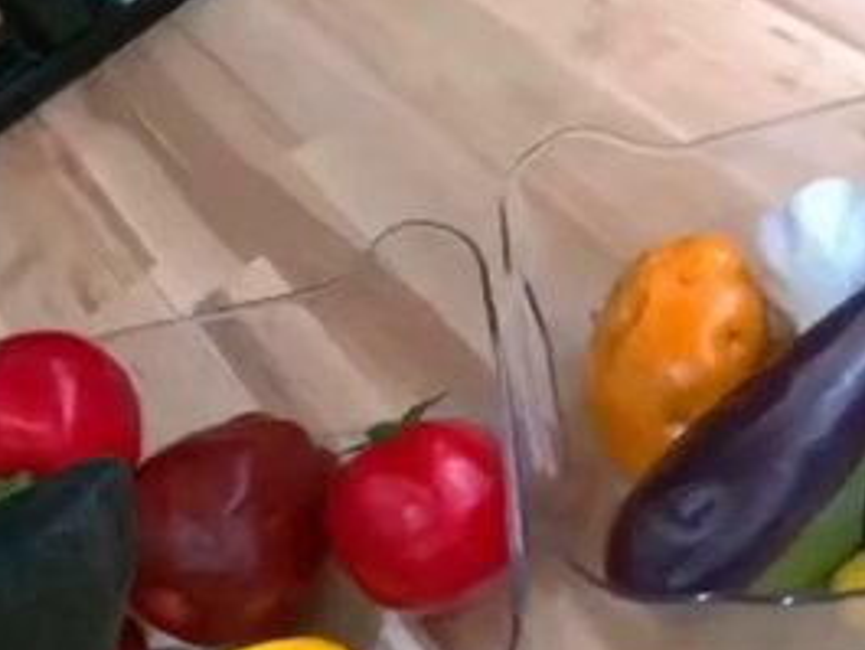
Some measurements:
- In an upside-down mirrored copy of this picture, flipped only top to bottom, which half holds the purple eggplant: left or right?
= right
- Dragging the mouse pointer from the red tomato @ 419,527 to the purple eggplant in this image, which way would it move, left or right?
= right
